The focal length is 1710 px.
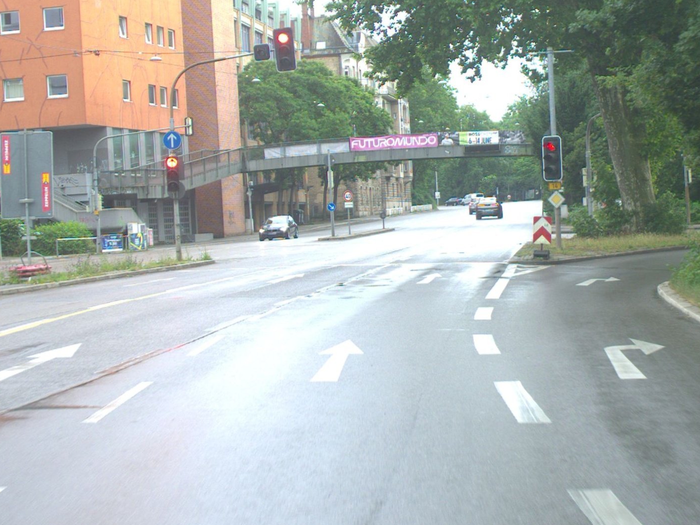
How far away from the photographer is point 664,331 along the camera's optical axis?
21.6m

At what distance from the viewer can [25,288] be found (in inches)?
1402

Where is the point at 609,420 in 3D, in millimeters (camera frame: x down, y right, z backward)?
(1150, 1900, -12484)

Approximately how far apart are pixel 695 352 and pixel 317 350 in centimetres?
413

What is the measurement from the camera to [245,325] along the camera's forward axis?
2353 cm

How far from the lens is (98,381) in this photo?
51.8 feet

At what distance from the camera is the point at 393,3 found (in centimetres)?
5725

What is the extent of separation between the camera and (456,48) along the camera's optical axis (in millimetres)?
57296

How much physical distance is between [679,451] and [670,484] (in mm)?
1179

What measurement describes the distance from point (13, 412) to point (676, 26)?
2019 cm

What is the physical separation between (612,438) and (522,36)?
46.0m

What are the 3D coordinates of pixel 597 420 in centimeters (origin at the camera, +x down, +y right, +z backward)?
(115, 181, -1249)

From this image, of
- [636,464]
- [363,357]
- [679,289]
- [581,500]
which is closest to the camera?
[581,500]

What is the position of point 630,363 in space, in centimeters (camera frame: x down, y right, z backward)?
(101, 281, -1710)

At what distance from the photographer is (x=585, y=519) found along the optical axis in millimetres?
8566

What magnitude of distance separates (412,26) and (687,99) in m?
29.4

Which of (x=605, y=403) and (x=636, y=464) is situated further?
(x=605, y=403)

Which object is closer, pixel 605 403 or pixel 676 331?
pixel 605 403

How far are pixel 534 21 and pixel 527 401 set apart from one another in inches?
2108

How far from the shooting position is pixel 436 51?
58.3 metres

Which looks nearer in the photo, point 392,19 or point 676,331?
point 676,331

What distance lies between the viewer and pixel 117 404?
13.8m

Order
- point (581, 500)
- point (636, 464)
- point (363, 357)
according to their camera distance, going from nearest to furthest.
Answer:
point (581, 500)
point (636, 464)
point (363, 357)
